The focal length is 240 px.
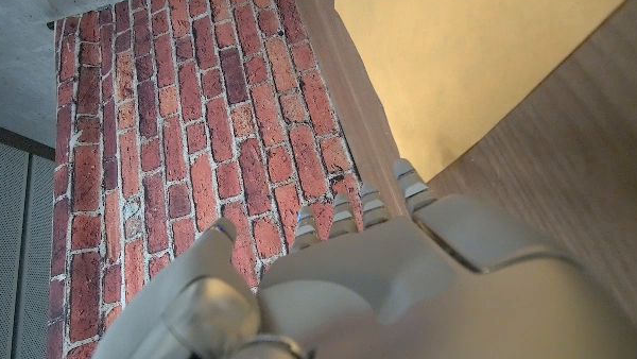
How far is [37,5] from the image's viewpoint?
79.1cm

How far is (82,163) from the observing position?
638 mm

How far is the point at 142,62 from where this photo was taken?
72.3 centimetres

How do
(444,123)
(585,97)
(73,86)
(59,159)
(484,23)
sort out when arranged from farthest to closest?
(73,86) > (59,159) > (444,123) > (484,23) > (585,97)

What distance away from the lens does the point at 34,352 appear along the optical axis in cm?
95.1

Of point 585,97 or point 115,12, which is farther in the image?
point 115,12

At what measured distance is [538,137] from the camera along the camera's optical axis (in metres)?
0.130

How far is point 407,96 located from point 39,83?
156.5cm

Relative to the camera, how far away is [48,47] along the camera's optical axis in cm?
89.6

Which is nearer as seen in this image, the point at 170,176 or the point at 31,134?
the point at 170,176

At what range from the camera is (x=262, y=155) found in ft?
1.965

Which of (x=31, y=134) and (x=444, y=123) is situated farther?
(x=31, y=134)

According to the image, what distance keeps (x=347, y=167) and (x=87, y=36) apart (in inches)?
38.92

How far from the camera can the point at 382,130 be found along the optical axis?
34.1 cm

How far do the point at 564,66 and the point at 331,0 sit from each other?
1.215 feet

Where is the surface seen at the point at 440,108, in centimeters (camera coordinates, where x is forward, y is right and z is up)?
(20.2, 10.0, 5.4)

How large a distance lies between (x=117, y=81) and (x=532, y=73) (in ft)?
3.193

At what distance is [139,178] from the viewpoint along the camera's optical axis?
612 mm

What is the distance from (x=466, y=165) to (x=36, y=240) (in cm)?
178.5

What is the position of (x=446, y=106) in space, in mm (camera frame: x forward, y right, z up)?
(193, 100, 53)

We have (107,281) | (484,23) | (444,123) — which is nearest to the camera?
(484,23)

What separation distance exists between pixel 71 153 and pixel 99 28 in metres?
0.444

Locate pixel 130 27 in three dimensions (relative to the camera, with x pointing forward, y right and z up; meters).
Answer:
(0.772, -0.639, 0.473)
